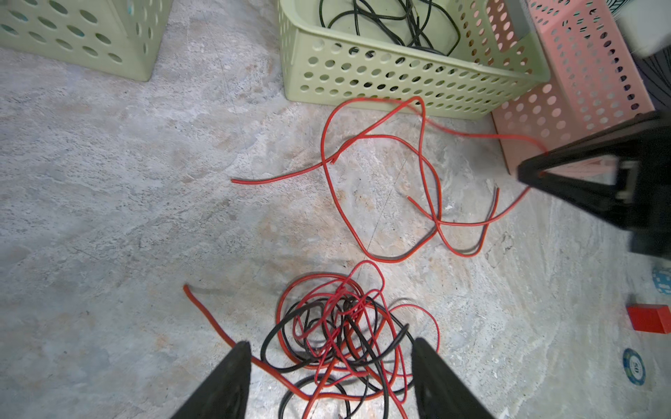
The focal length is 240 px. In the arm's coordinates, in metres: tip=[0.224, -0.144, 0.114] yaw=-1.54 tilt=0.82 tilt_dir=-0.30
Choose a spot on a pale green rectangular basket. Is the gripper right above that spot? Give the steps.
Pale green rectangular basket: pixel (339, 66)
Going straight down, the gripper lands at: (291, 320)
Gap right in the image ≈ 0.024 m
Gap up in the image ≈ 0.190 m
Image right, in the arm's axes = (cos(yaw), sin(yaw)) = (cos(-1.54), sin(-1.54)) = (0.031, -1.000)
Image up, in the arm's axes = (-sin(yaw), cos(yaw)) = (1.000, 0.031)
Move = gap right × image right + gap up × image up = 0.024 × (0.031, -1.000) + 0.190 × (1.000, 0.031) = (0.191, -0.018) m
Goal = tip + move = (0.224, -0.144) + (0.191, -0.018) = (0.415, -0.162) m
Distance to move = √(0.191² + (-0.018)²) = 0.192 m
Lined up (within 0.02 m)? 0.192 ≥ 0.02, so no
